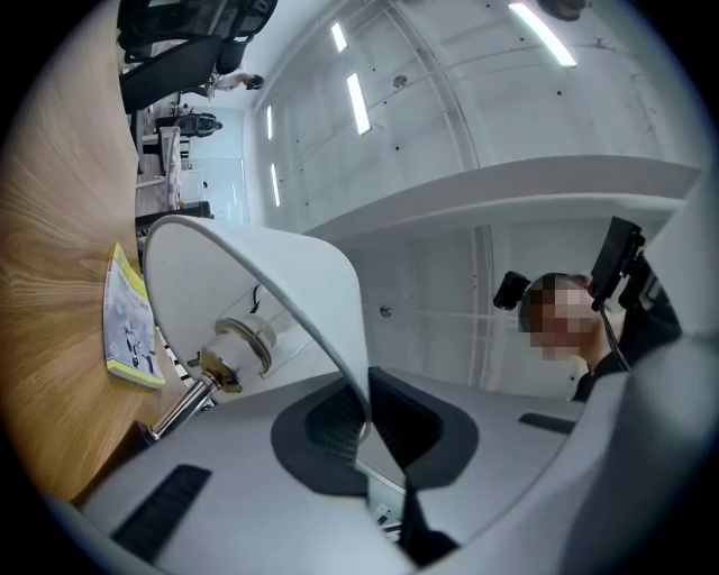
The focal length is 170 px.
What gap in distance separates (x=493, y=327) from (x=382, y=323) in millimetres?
2121

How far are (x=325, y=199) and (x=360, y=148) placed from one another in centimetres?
146.1

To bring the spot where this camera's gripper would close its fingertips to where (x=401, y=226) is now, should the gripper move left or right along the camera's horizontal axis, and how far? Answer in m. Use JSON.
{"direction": "right", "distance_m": 0.349}

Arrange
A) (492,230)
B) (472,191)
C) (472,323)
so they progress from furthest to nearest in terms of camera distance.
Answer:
(472,323) > (492,230) > (472,191)

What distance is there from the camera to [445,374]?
277.8 centimetres

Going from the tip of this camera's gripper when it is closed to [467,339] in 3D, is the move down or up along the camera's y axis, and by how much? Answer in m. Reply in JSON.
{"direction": "down", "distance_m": 0.762}

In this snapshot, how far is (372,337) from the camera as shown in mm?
3868

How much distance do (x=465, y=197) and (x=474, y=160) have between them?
1479 millimetres

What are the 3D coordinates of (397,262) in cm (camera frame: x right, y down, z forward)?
(62.4, -43.7, 291.7)

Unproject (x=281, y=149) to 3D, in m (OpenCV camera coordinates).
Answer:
(-2.599, -4.470, 4.326)

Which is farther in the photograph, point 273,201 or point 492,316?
point 273,201

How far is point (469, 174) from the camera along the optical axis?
2.693ft

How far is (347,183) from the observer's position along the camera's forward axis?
323.9cm

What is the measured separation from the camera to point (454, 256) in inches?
86.21

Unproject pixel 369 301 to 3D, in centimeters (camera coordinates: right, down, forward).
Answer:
(16.3, 31.2, 364.2)

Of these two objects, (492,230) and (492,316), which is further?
(492,316)

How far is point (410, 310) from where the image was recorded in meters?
3.01

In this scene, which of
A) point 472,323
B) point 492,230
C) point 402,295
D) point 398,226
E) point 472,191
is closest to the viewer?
point 472,191

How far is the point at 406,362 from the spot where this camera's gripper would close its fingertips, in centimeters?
377.1

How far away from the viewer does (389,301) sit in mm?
3284

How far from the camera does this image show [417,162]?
2.23m

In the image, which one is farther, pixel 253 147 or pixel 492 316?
pixel 253 147

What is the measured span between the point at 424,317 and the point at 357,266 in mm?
1690

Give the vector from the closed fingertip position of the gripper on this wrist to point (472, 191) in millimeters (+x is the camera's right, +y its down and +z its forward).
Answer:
(664, -635, 733)

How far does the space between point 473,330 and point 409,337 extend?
1.25 meters

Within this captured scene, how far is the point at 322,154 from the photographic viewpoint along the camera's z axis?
3.41 m

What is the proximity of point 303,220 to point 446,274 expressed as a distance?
4071 mm
